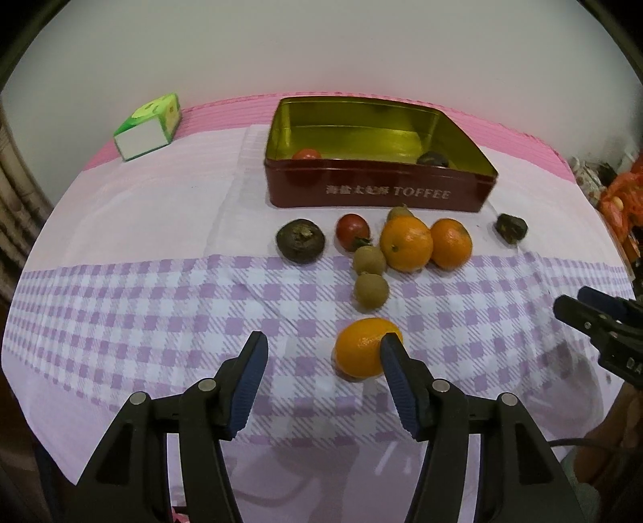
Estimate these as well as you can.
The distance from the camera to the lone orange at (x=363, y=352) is 0.124m.
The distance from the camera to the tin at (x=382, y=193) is 0.208m.
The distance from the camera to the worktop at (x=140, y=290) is 0.173m.
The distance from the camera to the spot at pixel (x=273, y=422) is 0.129m.
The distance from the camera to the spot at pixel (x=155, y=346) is 0.149m.
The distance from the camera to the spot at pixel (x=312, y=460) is 0.117m.
